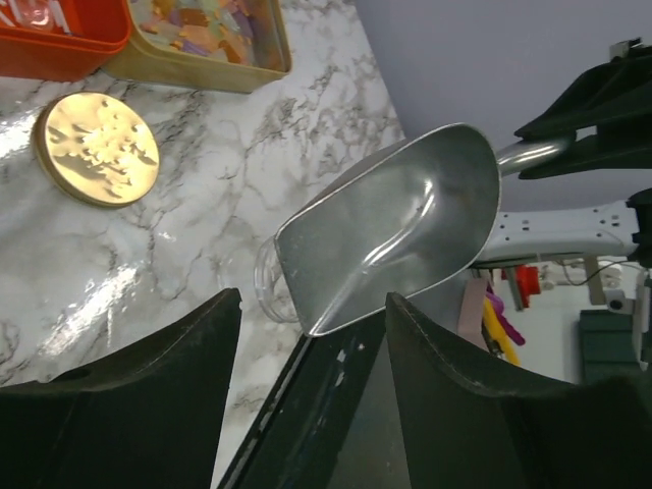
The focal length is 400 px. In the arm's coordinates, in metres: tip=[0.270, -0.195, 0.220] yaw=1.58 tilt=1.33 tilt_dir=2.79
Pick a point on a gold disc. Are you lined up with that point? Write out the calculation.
Gold disc: pixel (96, 148)
Spot straight below the gripper: (67, 325)
Gap right in the image ≈ -0.007 m, after correcting for the viewing angle (in raw pixels, the point is right of the landing spot)
Gap up in the image ≈ 0.124 m
Image right, in the arm's axes = (cos(yaw), sin(yaw)) = (cos(1.58), sin(1.58)) = (-0.009, 1.000)
Image up, in the arm's axes = (-sin(yaw), cos(yaw)) = (-1.000, -0.009)
Move = gap right * image right + gap up * image up = -0.007 * (-0.009, 1.000) + 0.124 * (-1.000, -0.009) = (-0.124, -0.008) m
New position = tip + move = (0.270, -0.195) + (-0.124, -0.008) = (0.146, -0.203) m
Distance to move = sqrt((-0.124)^2 + (-0.008)^2) = 0.124 m
Lined up (within 0.02 m)? 0.124 >= 0.02, so no
